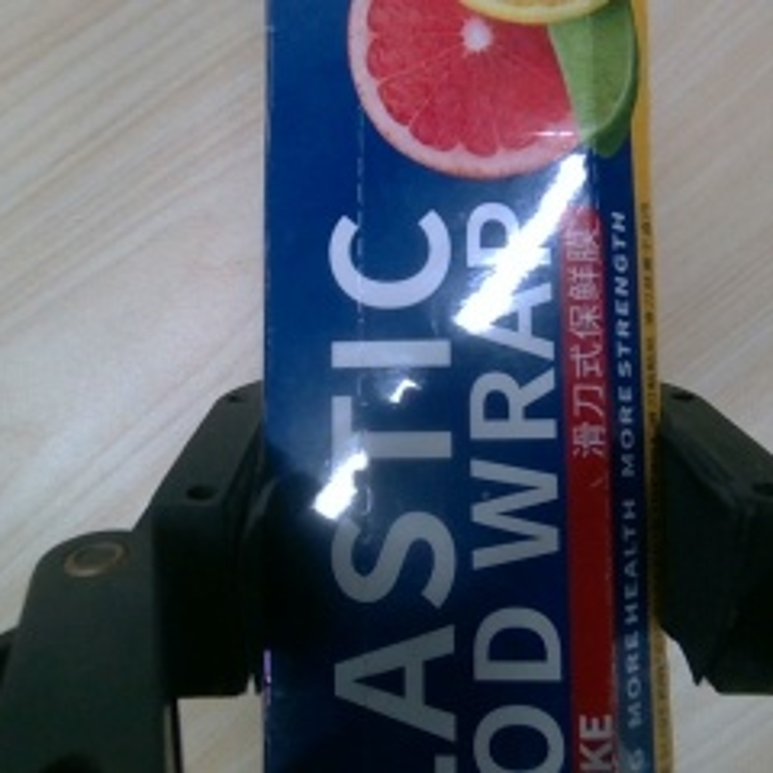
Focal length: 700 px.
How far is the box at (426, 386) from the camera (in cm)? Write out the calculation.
True span ~ 4.1 cm
Opposite edges: (265, 386), (652, 386)
Apparent span = 652 - 265 = 387 px
Depth = focal length * true span / apparent span = 700 * 4.1 / 387 = 7.4 cm
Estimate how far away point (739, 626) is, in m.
0.068
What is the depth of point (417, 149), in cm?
7.5
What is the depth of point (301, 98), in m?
0.076
